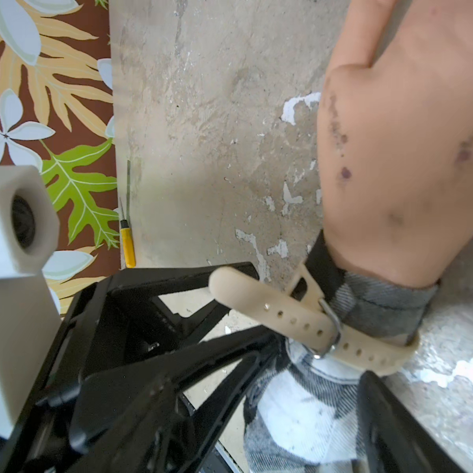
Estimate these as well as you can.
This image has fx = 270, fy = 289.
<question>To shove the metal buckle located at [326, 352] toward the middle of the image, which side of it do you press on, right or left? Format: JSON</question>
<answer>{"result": "right"}</answer>
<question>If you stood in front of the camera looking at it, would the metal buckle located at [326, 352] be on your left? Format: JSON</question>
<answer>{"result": "yes"}</answer>
